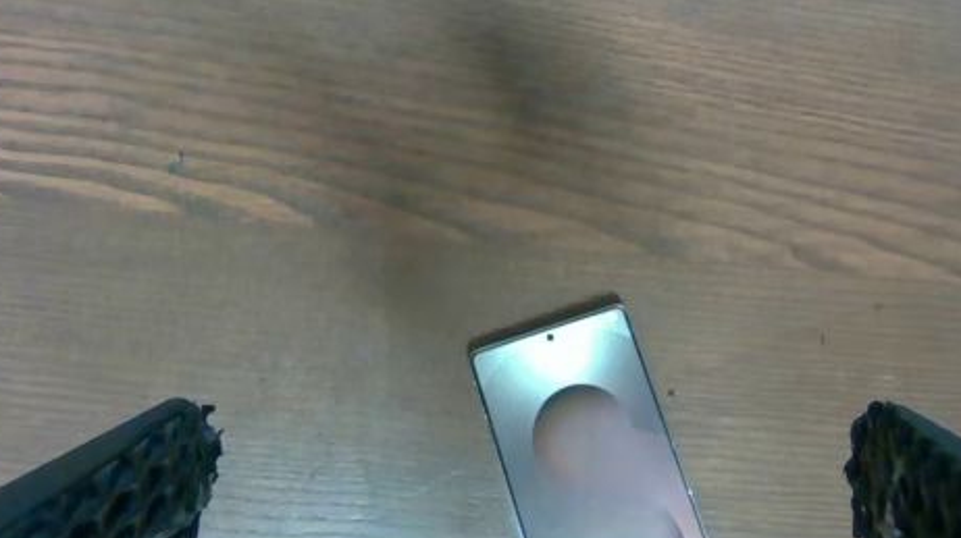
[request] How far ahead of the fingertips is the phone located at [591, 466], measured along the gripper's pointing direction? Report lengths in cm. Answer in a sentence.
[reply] Counting only the direction the gripper points, the phone located at [591, 466] is ahead of the jaw tips by 14.3 centimetres.
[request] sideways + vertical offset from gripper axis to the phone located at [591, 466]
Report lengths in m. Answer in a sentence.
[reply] The in-plane displacement from the gripper axis to the phone located at [591, 466] amounts to 0.023 metres right and 0.160 metres down.
